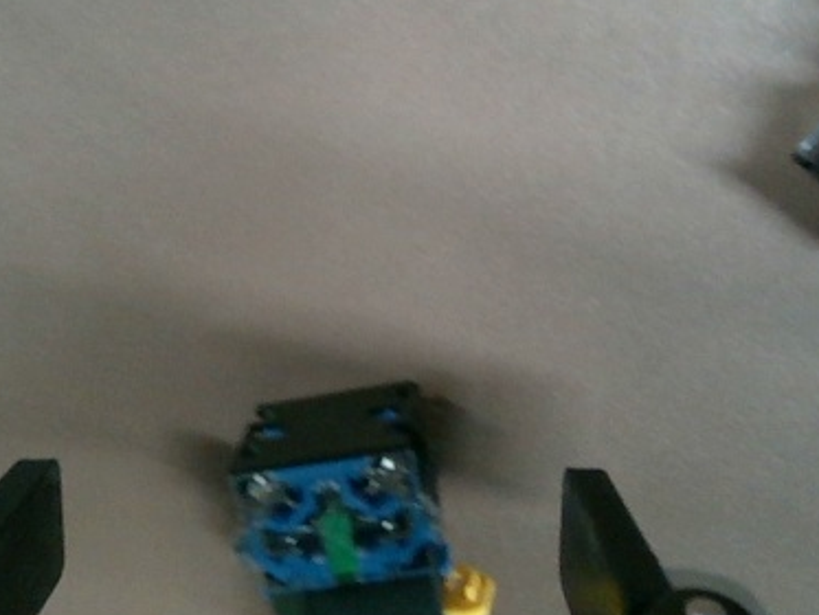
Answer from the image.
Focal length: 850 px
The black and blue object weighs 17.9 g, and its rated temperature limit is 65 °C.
[request] If the end effector should aim straight at the blue block at pixel (334, 515), what in-plane move is needed?
[reply] right: 0.5 cm; up: 0.9 cm
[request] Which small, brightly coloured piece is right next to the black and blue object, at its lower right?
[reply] A small yellow piece is next to the black and blue object.
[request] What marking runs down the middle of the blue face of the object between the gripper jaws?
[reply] A green stripe runs down the middle of the blue face.
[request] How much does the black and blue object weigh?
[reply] The black and blue object weighs 17.9 g.
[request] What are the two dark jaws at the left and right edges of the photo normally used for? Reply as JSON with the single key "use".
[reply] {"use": "gripping and holding objects"}
